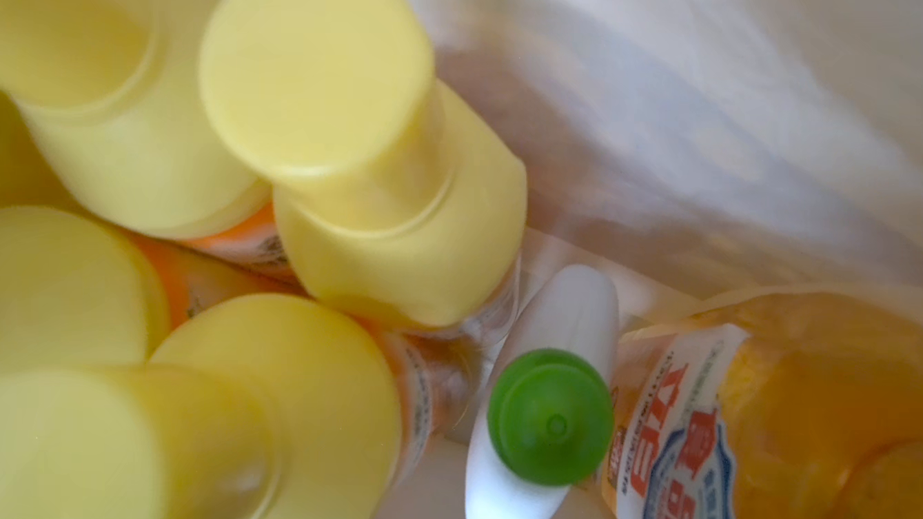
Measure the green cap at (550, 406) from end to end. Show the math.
Real span ~ 2.8 cm
Endpoints: (550, 349), (550, 485)
Span in the image = 485 - 349 = 136 px
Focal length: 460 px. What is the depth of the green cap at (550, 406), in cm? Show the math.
Distance = focal length * real span / span in the image = 460 * 2.8 / 136 = 9.5 cm
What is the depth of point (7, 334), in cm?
7.9
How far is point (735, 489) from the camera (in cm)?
9.5
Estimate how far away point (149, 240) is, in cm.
10.4
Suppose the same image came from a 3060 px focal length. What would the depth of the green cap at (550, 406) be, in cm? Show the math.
Distance = focal length * real span / span in the image = 3060 * 2.8 / 136 = 63.0 cm
